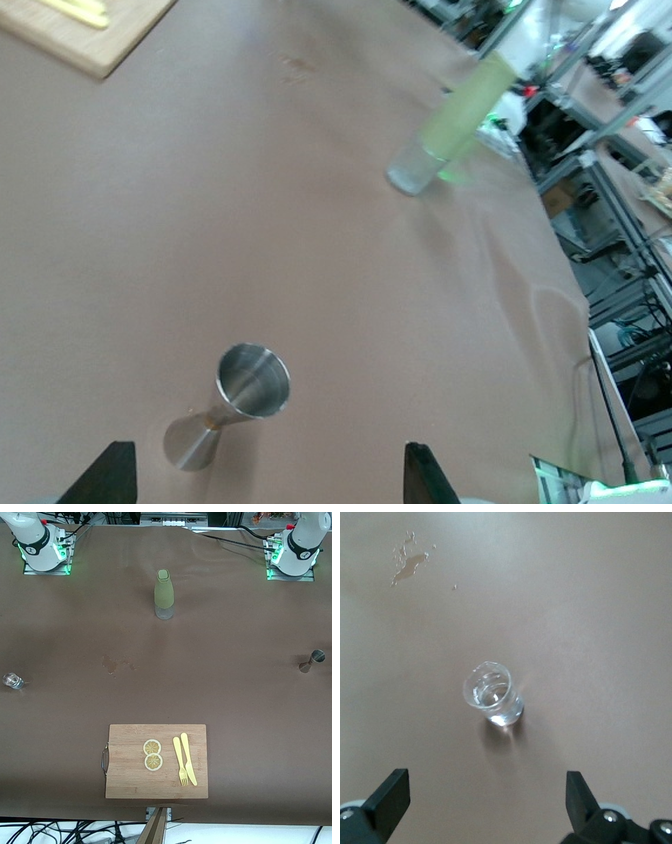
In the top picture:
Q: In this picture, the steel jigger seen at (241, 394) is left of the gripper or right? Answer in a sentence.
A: Relative to the gripper, the steel jigger seen at (241, 394) is on the left.
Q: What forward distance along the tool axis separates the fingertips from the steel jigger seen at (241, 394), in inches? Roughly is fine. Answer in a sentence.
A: Along the gripper's pointing direction, the steel jigger seen at (241, 394) lies ahead of the fingertips by 5 inches.
